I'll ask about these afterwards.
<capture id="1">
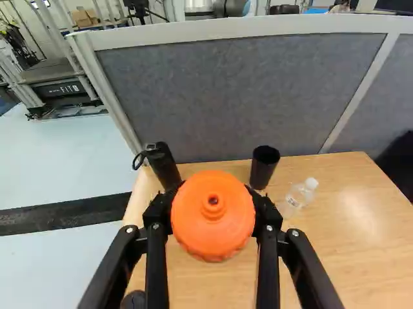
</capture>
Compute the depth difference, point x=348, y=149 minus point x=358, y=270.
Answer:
About 329 mm further away.
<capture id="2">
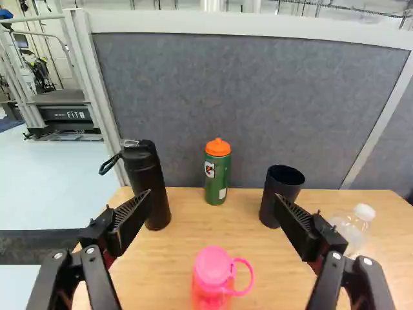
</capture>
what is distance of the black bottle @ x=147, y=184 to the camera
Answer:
342 mm, roughly.
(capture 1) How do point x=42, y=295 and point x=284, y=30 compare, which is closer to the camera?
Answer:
The closer one is point x=284, y=30.
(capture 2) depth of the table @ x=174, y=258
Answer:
Roughly 368 mm from the viewpoint.
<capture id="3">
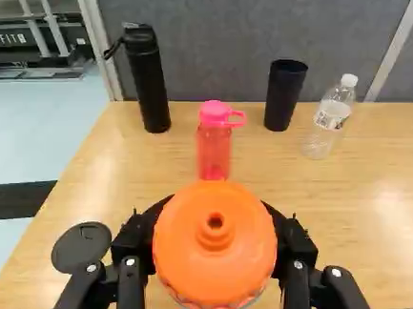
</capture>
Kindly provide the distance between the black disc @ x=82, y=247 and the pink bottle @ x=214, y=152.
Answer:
Roughly 280 mm.
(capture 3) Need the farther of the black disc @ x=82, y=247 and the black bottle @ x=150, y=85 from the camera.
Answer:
The farther one is the black bottle.
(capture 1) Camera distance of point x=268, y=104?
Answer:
It's about 556 mm away.
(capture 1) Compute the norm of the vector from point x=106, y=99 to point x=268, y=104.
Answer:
Roughly 545 mm.
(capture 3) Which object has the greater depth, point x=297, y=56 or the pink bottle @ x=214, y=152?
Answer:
Point x=297, y=56 is further away.
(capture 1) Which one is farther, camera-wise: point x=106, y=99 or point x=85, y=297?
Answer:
Probably point x=106, y=99.
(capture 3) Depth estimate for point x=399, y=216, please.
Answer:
Point x=399, y=216 sits about 422 mm away.
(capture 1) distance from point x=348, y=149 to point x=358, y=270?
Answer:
Just about 557 mm.
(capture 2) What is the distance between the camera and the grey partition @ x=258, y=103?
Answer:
Approximately 453 mm.
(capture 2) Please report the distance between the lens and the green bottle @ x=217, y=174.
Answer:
442 mm or so.
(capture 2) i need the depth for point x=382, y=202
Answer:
543 mm, roughly.
